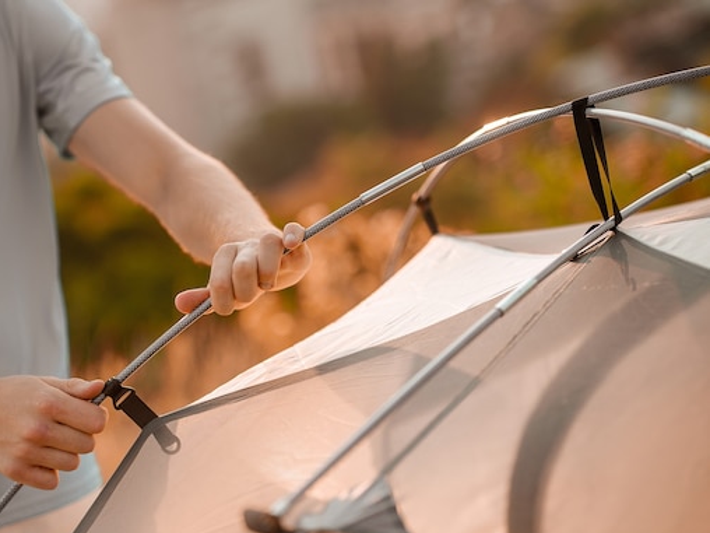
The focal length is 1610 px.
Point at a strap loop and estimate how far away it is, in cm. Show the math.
Position in the image: (591, 157)
Endpoints: (577, 100), (617, 225)
Span in the image = sqrt((617 - 577)^2 + (225 - 100)^2) = 131 px
Physical span ≈ 10.0 cm
Distance = focal length * physical span / span in the image = 1610 * 10.0 / 131 = 122.9 cm
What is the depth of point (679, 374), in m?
1.14
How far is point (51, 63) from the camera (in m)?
1.57
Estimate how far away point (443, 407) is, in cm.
114.3
